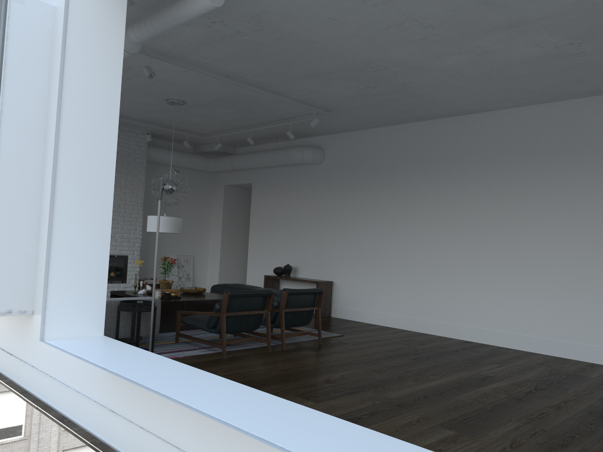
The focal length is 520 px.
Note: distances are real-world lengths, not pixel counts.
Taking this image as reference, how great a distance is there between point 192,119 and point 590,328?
21.7ft

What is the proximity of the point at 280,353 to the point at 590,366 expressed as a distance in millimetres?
3553

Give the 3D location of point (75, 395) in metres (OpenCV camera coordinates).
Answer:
(-1.44, 1.08, 3.34)

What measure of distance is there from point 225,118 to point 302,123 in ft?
4.14

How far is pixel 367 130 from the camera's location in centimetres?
879

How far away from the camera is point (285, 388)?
172 inches

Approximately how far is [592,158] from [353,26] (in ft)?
11.8

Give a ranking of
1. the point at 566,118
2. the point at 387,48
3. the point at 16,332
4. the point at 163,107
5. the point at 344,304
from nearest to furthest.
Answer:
the point at 16,332 → the point at 387,48 → the point at 566,118 → the point at 163,107 → the point at 344,304

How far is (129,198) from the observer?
9.67 m

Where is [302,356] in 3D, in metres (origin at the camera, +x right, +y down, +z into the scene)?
(0.02, 1.41, 5.63)

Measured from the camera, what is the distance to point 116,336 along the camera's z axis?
5.24 meters

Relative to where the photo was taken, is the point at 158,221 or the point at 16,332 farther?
the point at 158,221

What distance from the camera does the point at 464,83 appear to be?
6201mm

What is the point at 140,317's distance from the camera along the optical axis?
545 cm

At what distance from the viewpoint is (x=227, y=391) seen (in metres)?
2.09

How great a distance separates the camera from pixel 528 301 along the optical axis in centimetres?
677

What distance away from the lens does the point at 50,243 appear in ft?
9.51

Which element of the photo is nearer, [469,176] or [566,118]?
[566,118]

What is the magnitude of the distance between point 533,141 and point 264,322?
165 inches

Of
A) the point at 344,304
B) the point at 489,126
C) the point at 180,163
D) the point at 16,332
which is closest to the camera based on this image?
the point at 16,332

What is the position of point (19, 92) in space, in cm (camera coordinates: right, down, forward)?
(-208, -99, 385)

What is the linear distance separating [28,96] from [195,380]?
2806 millimetres

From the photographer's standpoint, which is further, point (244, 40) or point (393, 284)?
point (393, 284)
